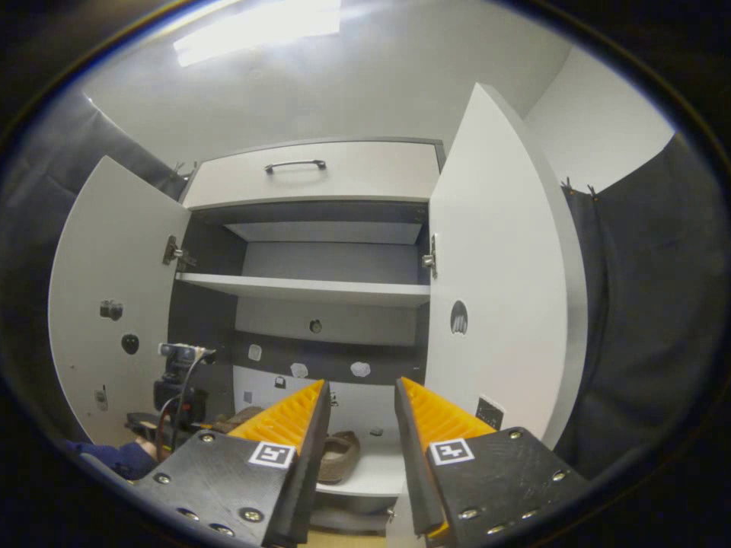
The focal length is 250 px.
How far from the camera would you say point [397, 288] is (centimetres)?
around 35.6 cm

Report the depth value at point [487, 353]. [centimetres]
around 14.6 cm

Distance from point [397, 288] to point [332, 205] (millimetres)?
around 188 mm

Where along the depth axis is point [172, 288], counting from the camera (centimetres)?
around 37.0 cm

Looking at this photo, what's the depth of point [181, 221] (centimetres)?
around 37.8 cm

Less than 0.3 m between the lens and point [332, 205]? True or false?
false

